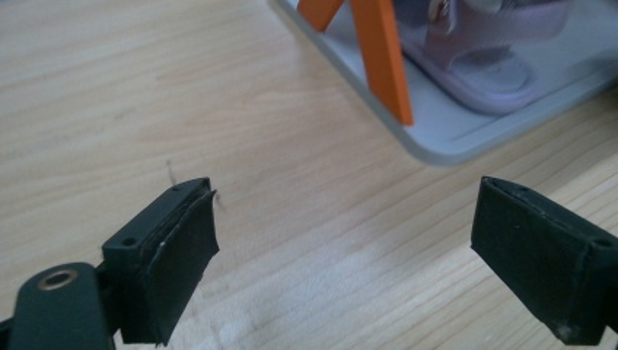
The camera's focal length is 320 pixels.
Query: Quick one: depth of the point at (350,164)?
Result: 18.8 centimeters
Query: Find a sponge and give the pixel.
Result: can't see any sponge
